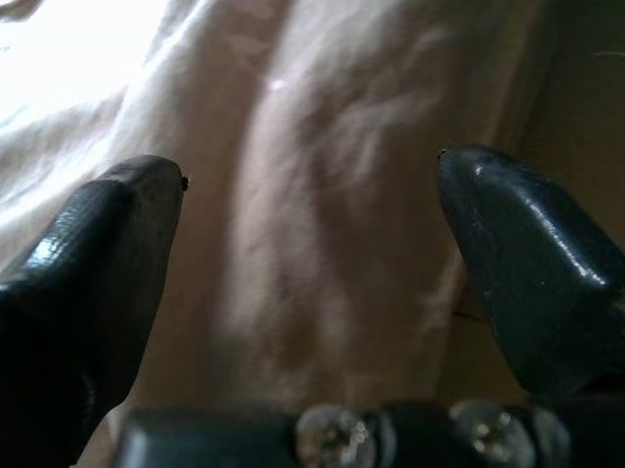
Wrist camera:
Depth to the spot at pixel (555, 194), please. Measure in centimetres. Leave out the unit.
6

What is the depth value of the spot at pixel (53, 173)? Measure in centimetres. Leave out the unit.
15

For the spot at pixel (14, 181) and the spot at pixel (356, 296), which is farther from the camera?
spot at pixel (14, 181)

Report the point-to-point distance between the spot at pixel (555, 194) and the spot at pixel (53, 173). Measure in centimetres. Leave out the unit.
17

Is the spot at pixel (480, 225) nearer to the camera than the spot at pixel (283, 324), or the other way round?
spot at pixel (480, 225)

